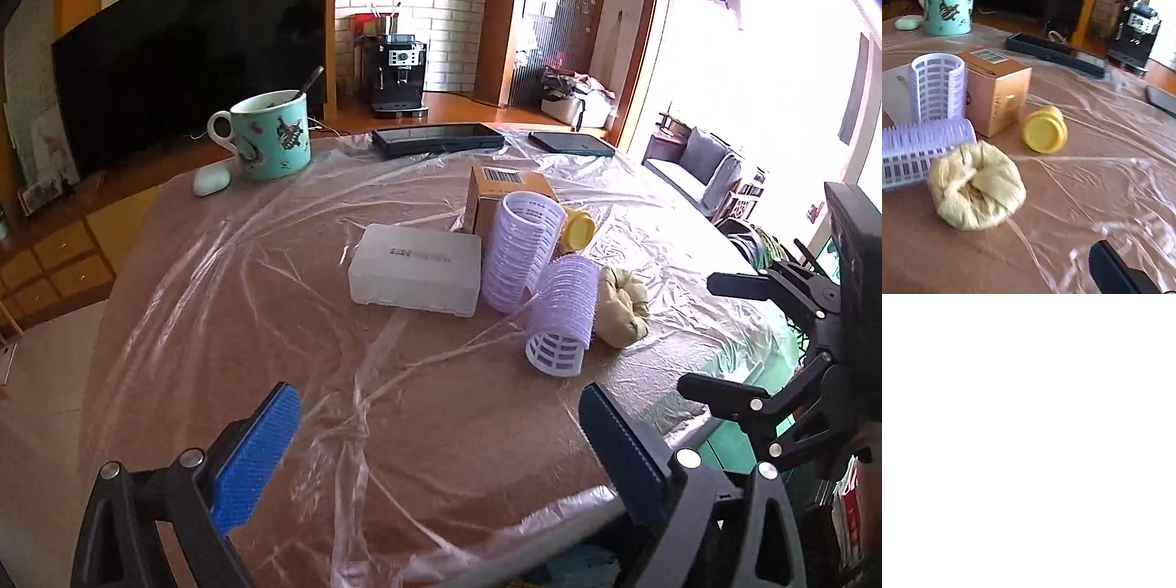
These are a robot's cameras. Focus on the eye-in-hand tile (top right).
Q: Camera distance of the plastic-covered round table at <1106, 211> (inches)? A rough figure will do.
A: Approx. 8 inches.
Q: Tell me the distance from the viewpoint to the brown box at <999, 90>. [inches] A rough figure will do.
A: Approx. 8 inches.
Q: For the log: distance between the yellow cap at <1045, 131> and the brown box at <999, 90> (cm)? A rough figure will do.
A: Approx. 5 centimeters.
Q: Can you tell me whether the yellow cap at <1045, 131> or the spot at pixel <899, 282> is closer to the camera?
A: The spot at pixel <899, 282>.
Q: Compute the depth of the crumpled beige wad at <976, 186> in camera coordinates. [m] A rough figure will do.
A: Approx. 0.15 meters.
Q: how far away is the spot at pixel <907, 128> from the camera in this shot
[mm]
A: Approx. 158 millimeters.
